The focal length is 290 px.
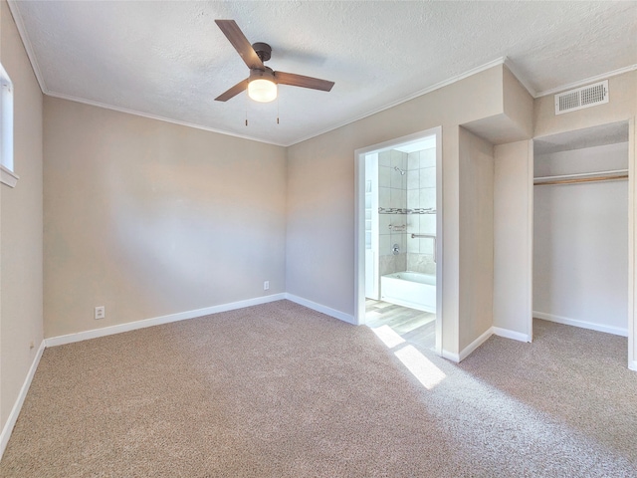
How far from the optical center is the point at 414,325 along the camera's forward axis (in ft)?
11.7

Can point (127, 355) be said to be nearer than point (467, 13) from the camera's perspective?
No

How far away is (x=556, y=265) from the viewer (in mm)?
3562

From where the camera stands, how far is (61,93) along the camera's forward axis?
2.85 meters

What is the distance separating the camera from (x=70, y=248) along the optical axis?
9.80ft

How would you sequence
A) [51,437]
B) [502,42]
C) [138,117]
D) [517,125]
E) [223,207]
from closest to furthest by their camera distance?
1. [51,437]
2. [502,42]
3. [517,125]
4. [138,117]
5. [223,207]

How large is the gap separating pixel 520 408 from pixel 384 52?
2.69m

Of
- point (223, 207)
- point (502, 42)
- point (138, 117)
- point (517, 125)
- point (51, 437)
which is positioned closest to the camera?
point (51, 437)

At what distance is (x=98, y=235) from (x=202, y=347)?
1.68 m

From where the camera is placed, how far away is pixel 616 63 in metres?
2.32

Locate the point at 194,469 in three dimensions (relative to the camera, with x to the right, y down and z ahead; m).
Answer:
(-0.62, 1.16, 1.46)

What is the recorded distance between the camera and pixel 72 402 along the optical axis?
2002 millimetres

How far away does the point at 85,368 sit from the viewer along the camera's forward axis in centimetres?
246

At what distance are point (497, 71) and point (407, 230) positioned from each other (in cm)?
327

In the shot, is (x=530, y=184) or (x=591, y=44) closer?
(x=591, y=44)

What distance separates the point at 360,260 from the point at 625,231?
2.83m

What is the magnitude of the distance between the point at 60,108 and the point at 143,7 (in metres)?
1.93

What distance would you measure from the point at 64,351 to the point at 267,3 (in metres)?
3.46

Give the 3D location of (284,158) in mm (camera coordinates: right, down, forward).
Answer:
(-554, -1293, 4668)

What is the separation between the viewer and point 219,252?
13.2 ft

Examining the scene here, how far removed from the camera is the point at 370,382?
7.43 feet

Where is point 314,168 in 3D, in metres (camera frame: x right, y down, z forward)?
(-0.06, -1.01, 4.18)

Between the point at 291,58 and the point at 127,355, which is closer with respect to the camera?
the point at 291,58
